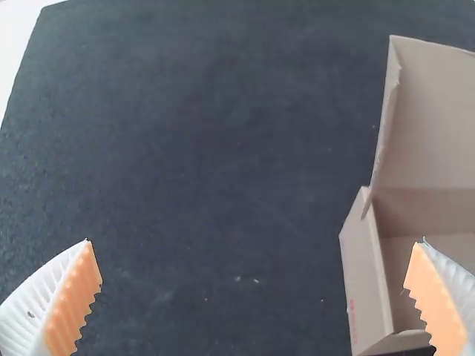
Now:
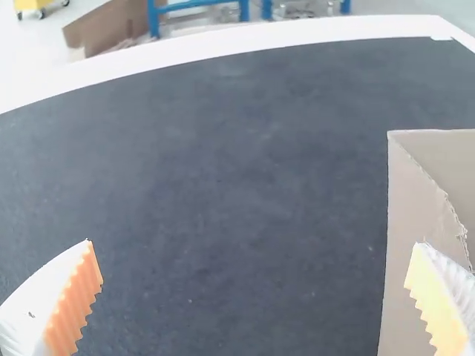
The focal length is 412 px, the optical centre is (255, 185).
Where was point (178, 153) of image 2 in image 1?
[231, 41]
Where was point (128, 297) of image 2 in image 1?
[191, 137]
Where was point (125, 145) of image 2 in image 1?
[186, 30]
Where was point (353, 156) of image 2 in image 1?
[367, 62]
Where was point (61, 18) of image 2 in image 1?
out of view
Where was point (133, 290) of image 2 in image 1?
[194, 133]
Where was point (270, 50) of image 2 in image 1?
out of view
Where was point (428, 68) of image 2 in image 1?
[438, 11]
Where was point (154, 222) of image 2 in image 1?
[212, 86]
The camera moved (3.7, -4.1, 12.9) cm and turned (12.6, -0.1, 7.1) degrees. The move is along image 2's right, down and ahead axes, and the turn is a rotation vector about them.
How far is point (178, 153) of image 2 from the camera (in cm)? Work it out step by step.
Match in image 1: (231, 41)
Lens distortion: too large to triangulate
Estimated depth ≈ 47.8 cm
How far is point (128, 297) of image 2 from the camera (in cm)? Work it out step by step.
Match in image 1: (191, 137)
Lens distortion: too large to triangulate
Estimated depth ≈ 32.9 cm
